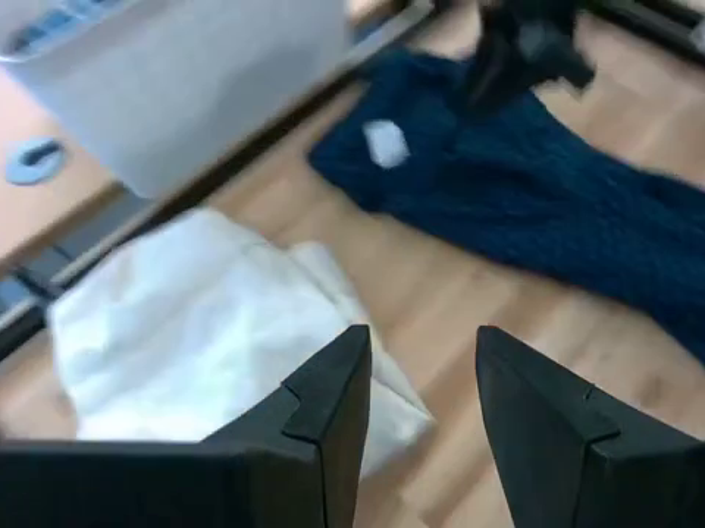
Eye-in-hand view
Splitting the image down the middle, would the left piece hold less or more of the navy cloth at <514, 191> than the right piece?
Less.
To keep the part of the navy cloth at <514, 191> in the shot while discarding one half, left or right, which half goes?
Left.
